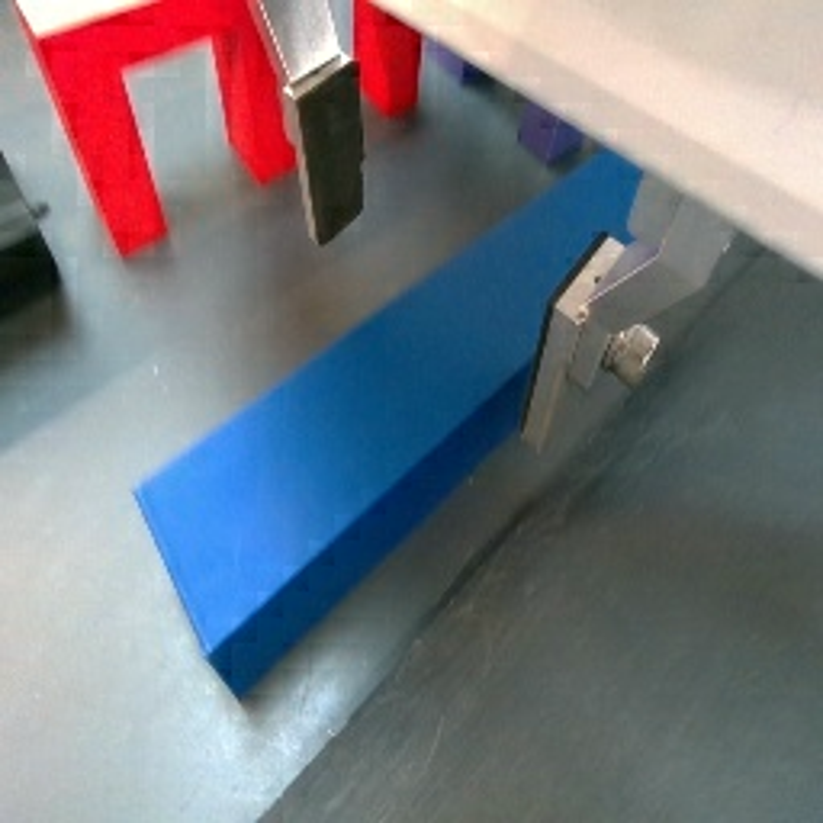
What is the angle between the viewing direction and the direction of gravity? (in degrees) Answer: 34
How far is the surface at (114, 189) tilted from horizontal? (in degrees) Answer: 89
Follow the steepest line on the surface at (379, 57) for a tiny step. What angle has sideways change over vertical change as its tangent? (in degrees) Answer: 3
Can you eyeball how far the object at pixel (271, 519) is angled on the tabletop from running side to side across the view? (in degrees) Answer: 40
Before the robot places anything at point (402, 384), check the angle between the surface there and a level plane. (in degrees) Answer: 0
